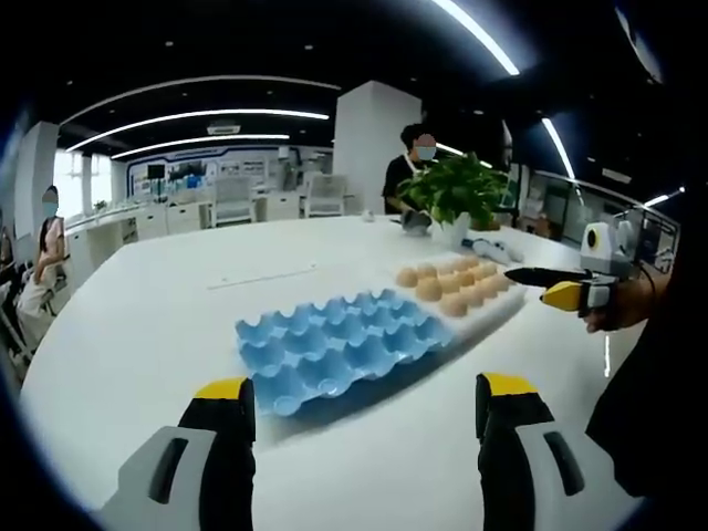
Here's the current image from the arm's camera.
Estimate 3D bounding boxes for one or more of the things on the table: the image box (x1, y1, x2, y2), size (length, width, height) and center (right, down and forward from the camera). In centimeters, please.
- blue egg tray: [236, 290, 454, 416]; [23.4, 14.1, 4.0]; [-1.1, 8.8, 26.3] cm

